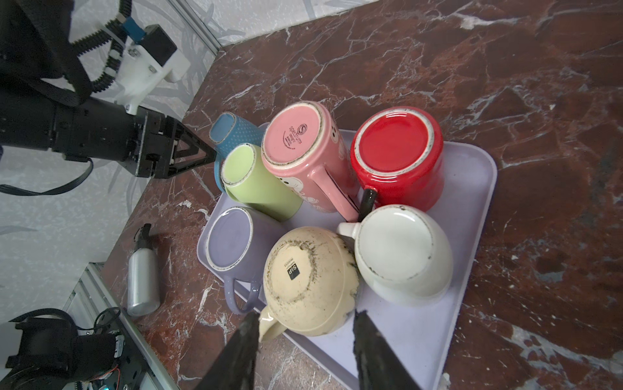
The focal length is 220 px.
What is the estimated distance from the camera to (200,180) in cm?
49.3

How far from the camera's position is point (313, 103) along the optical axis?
228 millimetres

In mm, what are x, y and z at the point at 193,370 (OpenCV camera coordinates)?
(-162, 240, 323)

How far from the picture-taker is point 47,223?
53.0 centimetres

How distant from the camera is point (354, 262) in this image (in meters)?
0.215

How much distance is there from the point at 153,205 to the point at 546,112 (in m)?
0.718

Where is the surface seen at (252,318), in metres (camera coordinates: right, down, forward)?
(-0.020, 0.045, 0.087)

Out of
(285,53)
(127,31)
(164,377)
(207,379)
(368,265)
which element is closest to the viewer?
(207,379)

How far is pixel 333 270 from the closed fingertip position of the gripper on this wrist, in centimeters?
10.4

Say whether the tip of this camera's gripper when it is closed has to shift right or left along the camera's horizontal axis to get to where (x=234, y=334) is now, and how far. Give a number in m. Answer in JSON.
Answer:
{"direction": "left", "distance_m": 0.024}

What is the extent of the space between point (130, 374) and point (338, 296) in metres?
0.418

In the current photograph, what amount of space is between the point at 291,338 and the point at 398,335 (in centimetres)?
11.8

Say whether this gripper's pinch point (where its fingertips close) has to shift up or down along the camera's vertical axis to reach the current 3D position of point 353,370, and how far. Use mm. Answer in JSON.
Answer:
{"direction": "down", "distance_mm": 119}

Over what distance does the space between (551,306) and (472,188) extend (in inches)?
4.34

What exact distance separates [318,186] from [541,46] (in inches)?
11.98

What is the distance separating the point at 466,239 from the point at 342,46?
38.3 centimetres

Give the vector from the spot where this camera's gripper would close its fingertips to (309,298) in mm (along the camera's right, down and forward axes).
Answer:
(6, 30, 92)

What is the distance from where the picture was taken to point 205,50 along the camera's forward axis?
2.439 feet

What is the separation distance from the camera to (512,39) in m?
0.274

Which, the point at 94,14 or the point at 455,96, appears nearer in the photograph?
the point at 455,96

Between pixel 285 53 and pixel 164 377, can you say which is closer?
pixel 164 377

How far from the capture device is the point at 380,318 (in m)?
0.232

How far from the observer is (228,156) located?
0.953 feet

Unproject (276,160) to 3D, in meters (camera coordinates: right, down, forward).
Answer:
(-0.028, -0.035, 0.227)

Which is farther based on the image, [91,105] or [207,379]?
[91,105]

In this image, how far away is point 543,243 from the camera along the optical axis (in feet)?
0.645

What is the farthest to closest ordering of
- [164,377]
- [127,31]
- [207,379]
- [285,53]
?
[285,53], [164,377], [127,31], [207,379]
